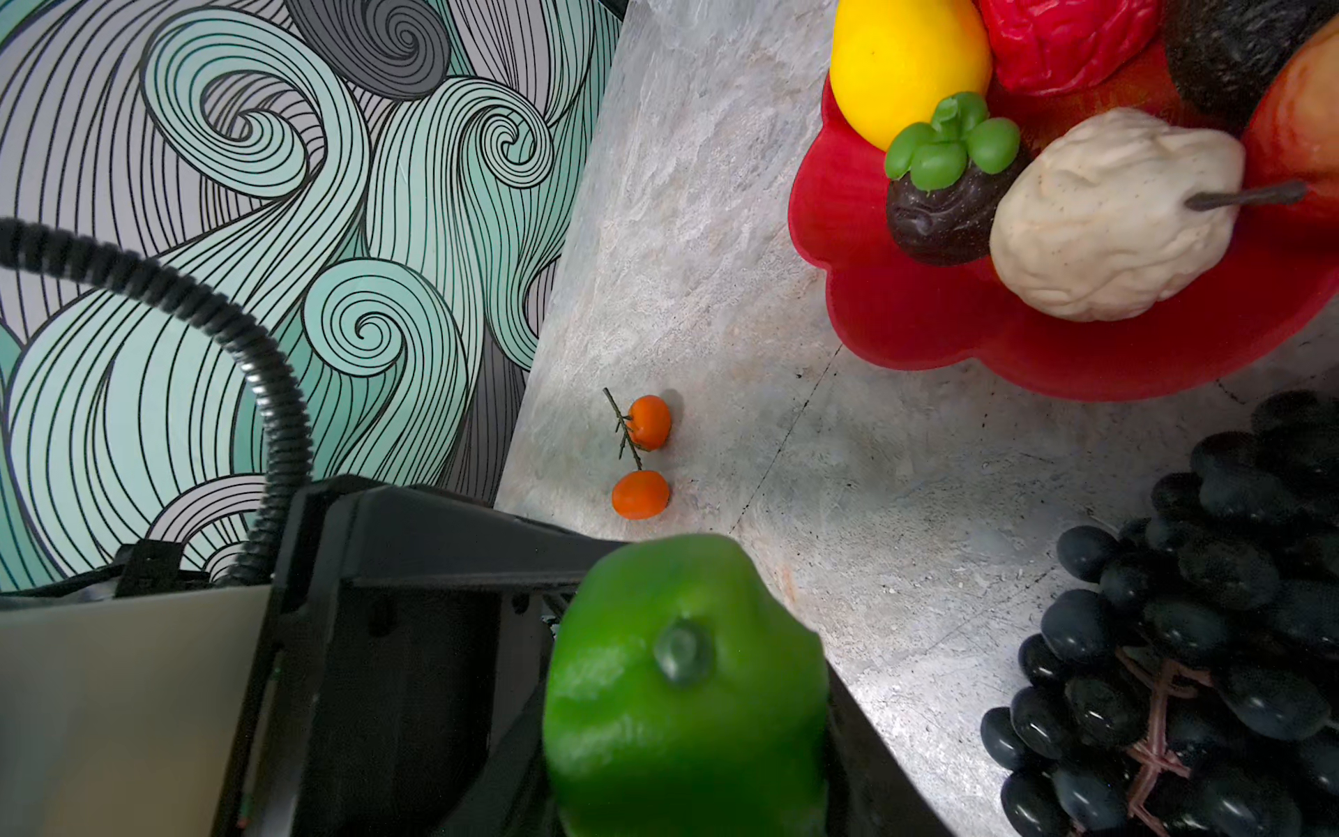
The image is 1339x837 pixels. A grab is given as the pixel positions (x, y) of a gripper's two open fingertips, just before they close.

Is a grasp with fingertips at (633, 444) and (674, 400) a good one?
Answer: Yes

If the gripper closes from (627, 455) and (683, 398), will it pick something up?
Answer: Yes

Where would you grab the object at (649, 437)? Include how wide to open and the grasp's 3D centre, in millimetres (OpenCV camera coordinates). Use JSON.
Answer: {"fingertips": [[632, 463], [669, 382]], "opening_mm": 72, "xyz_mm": [-31, 9, 390]}

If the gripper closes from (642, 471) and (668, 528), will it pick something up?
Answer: Yes

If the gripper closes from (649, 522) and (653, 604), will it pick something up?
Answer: No

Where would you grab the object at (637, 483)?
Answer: [[637, 524], [672, 471]]

